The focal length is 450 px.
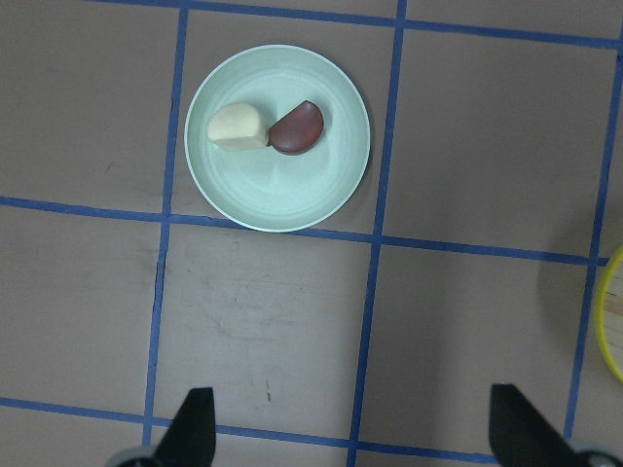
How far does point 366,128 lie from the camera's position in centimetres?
47.9

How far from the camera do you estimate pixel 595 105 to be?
0.494 meters

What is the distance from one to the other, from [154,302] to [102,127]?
20.9 centimetres

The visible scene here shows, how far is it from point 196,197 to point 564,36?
44.5 cm

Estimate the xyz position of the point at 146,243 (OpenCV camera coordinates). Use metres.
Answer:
(-0.195, 0.013, 0.519)

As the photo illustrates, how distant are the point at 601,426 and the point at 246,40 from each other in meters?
0.593

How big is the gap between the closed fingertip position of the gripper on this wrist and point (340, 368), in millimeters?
371

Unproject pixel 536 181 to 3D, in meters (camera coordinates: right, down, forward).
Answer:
(0.246, -0.057, 0.500)

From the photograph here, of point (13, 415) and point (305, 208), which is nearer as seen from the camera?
point (305, 208)

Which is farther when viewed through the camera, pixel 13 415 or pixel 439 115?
pixel 13 415

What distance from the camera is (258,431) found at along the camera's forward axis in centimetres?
52.5

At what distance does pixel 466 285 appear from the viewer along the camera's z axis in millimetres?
508

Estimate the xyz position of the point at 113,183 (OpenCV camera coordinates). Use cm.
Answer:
(-23.3, -5.7, 51.7)

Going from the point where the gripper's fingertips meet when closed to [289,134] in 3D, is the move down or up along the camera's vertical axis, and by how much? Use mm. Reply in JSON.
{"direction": "up", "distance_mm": 160}

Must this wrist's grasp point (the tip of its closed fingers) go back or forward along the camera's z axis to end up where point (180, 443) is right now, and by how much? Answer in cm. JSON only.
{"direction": "back", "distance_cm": 4.7}

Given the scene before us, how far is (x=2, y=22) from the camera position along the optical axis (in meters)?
0.513

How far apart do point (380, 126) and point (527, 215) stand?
0.628 feet

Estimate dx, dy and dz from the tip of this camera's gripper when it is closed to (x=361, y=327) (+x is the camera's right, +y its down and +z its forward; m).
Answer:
(0.041, 0.050, 0.354)

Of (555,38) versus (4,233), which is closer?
(555,38)

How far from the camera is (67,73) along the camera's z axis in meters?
0.513

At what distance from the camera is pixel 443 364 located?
20.21 inches

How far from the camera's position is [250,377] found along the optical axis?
522 mm

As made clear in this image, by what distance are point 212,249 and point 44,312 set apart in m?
0.214

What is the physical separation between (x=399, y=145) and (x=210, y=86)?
21.7 centimetres

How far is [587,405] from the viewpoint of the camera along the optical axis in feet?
1.667
